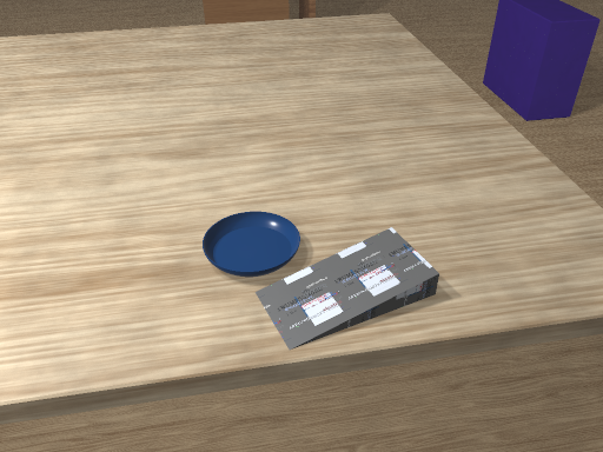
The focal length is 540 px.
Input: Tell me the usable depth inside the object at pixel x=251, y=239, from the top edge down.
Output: About 0.6 inches
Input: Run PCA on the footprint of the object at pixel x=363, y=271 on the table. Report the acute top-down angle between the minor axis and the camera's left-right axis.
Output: About 65°
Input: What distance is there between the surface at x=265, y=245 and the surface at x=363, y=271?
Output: About 5.0 inches
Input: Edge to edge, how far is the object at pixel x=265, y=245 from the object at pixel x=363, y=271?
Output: About 0.5 inches
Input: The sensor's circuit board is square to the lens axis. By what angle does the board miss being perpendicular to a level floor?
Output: About 37°
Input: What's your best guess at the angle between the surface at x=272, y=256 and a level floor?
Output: About 0°
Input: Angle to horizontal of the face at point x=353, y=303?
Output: About 10°
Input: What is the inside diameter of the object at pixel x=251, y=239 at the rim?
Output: About 4.3 inches
